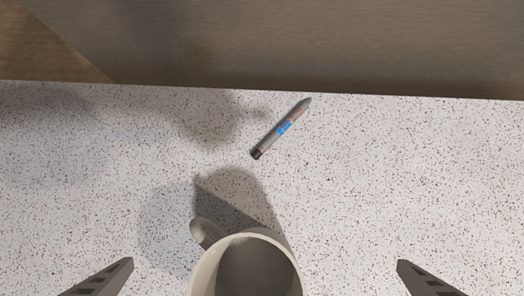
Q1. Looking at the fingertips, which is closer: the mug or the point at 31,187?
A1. mug

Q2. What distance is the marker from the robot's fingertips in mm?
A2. 226

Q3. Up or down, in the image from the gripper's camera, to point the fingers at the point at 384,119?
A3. up

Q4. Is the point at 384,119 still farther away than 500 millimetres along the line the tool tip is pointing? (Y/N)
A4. N

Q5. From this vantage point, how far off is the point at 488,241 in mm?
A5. 258

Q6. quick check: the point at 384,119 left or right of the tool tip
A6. right

